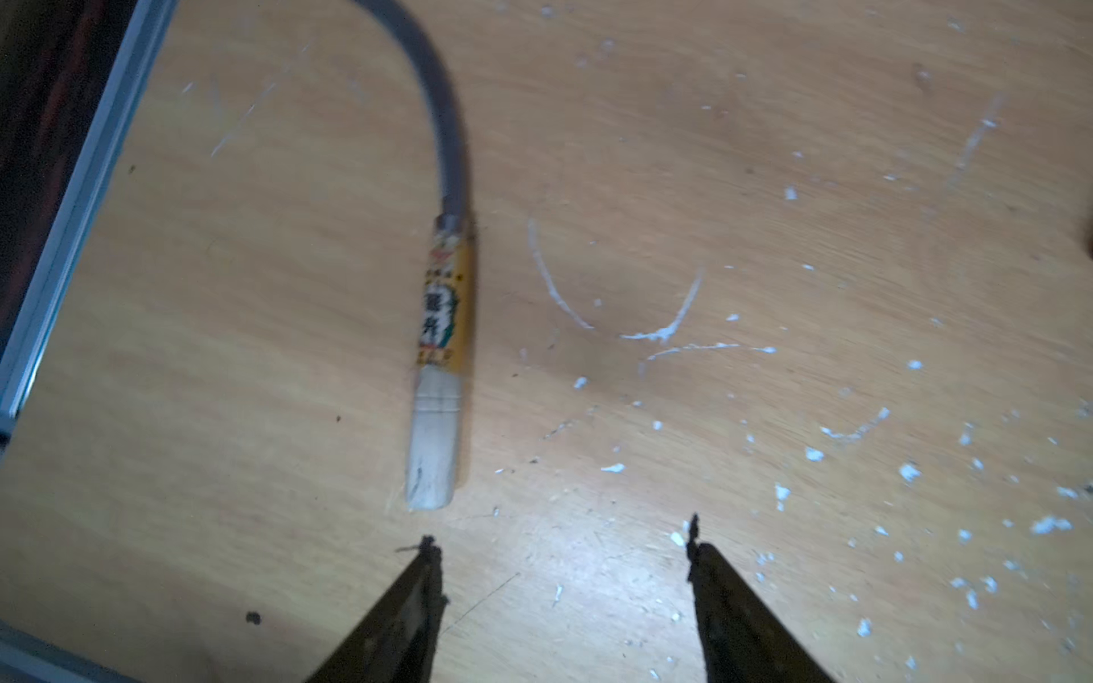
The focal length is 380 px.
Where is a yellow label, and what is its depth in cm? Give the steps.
Location: (442, 345)
Endpoints: (441, 367), (454, 235)
Size in pixels = sqrt((454 - 441)**2 + (367 - 235)**2) = 133 px
Physical size ~ 6.4 cm
Depth = focal length * physical size / size in pixels = 380 * 6.4 / 133 = 18.3 cm
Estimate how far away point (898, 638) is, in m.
0.20
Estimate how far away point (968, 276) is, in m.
0.21
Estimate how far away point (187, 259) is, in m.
0.21
